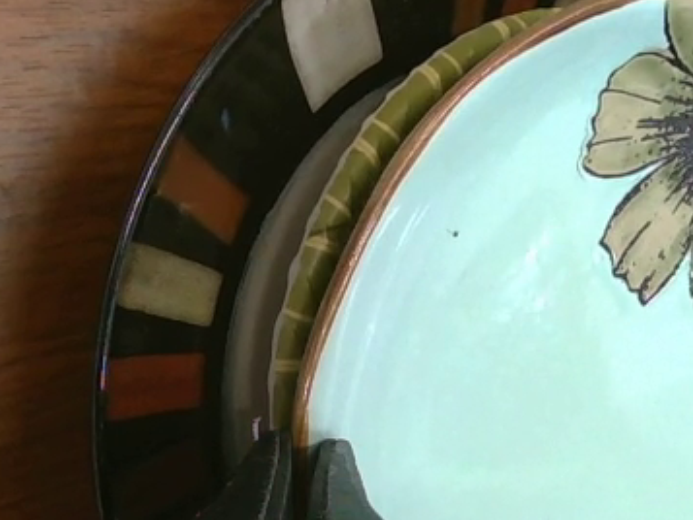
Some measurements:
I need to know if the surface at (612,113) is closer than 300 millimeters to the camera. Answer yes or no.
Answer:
Yes
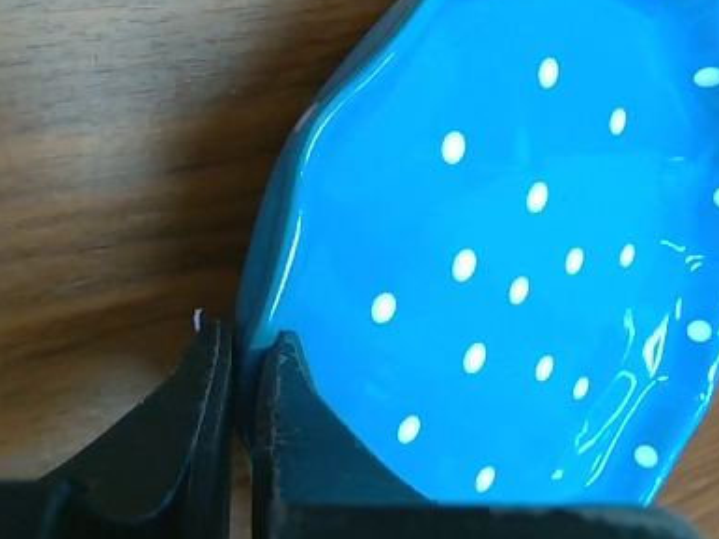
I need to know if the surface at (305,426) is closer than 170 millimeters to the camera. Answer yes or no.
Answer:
Yes
